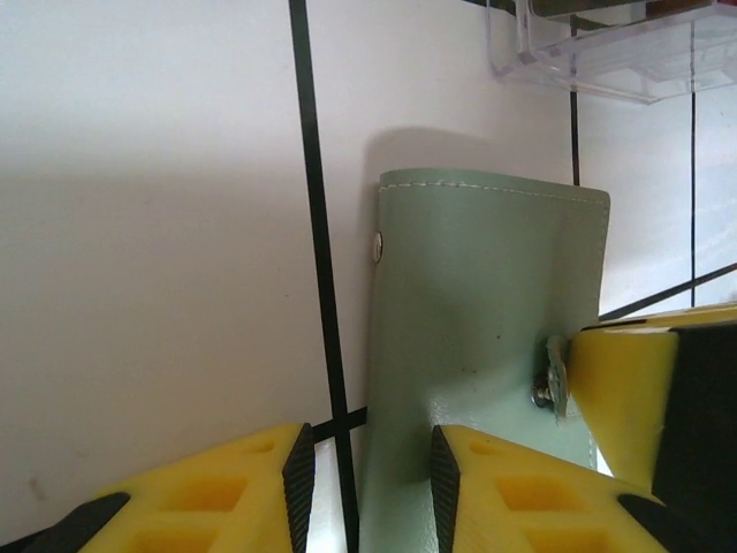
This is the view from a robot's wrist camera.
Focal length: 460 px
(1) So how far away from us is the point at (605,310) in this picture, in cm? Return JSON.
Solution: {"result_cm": 16.7}
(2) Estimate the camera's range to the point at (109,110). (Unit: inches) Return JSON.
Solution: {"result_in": 2.8}
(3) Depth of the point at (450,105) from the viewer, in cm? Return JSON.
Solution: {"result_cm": 11.5}
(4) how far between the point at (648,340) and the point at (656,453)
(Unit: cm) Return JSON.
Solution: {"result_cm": 2.0}
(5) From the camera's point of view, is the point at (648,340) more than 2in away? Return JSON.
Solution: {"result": true}
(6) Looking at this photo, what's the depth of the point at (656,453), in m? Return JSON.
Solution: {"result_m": 0.081}
